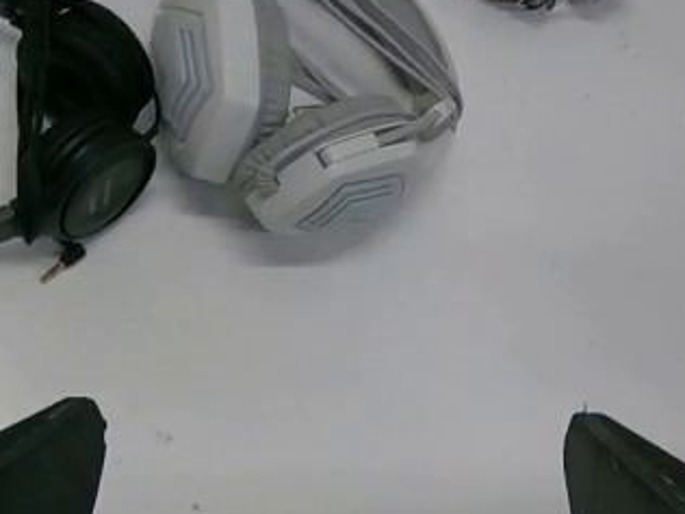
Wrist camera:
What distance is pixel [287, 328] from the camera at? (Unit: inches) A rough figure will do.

20 in

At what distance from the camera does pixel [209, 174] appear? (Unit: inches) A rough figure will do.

18 in

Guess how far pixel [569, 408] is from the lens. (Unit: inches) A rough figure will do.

22 in

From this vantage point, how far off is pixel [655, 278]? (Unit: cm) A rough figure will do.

65 cm

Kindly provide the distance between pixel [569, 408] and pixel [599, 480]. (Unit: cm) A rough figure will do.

47 cm

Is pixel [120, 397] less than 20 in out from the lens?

Yes

